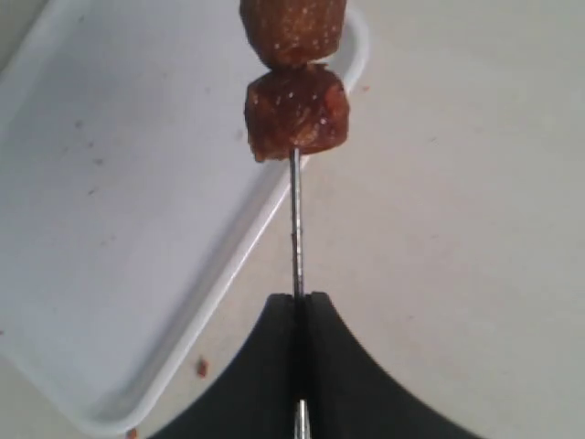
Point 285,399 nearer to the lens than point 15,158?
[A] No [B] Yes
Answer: [B]
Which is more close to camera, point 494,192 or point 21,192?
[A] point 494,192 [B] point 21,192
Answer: [A]
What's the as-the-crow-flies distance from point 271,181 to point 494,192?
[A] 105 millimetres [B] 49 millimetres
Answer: [A]
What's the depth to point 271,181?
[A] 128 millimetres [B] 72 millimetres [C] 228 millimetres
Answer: [C]
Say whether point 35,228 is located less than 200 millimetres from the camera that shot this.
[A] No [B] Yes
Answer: [A]
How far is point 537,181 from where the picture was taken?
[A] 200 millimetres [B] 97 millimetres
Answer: [A]
